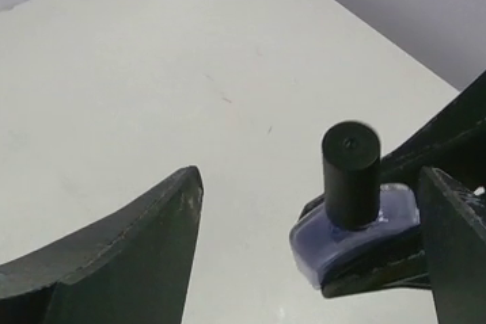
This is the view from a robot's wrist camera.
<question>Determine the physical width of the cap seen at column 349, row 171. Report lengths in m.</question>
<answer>0.014 meters</answer>
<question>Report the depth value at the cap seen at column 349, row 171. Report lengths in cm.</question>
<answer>12.9 centimeters</answer>
